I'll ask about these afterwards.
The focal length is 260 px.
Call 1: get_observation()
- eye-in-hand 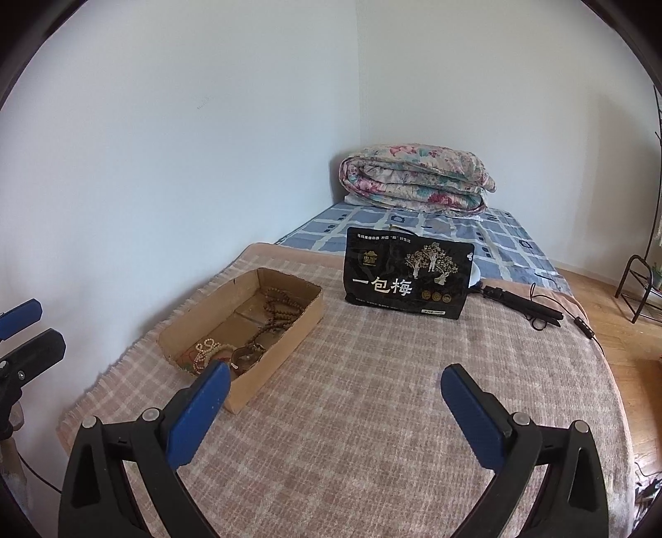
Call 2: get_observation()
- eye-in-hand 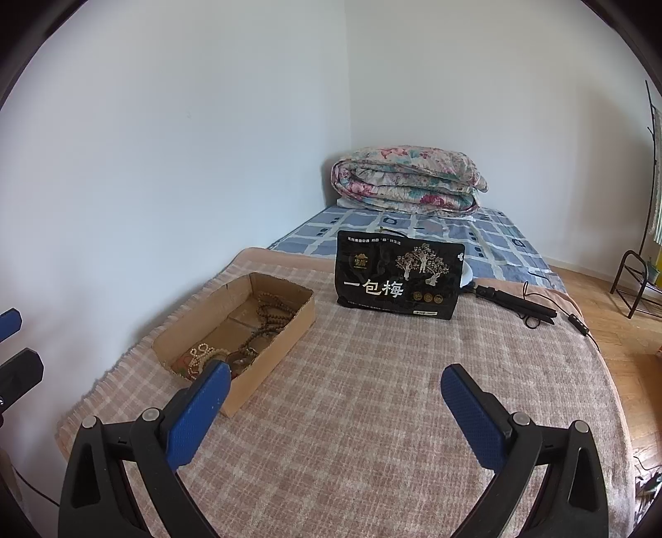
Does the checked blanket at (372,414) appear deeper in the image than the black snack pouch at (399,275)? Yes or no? no
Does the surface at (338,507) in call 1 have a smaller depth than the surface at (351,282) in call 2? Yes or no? yes
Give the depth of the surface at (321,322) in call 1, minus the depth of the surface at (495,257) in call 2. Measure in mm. -273mm
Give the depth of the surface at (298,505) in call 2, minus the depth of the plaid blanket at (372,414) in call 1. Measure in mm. -99mm
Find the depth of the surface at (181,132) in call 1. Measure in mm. 393mm
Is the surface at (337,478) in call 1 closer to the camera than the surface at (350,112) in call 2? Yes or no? yes
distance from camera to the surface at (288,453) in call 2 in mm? 254mm
